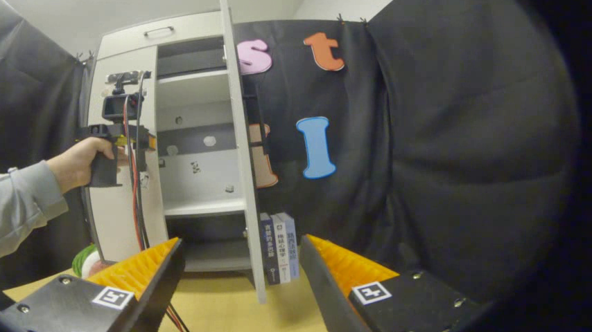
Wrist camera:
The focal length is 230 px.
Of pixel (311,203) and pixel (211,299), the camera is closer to pixel (211,299).
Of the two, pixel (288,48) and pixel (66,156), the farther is pixel (288,48).
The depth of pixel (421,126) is 34 inches.
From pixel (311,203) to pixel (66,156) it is 36 inches.
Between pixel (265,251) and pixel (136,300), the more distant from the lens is pixel (265,251).
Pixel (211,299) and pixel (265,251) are 10 inches apart.
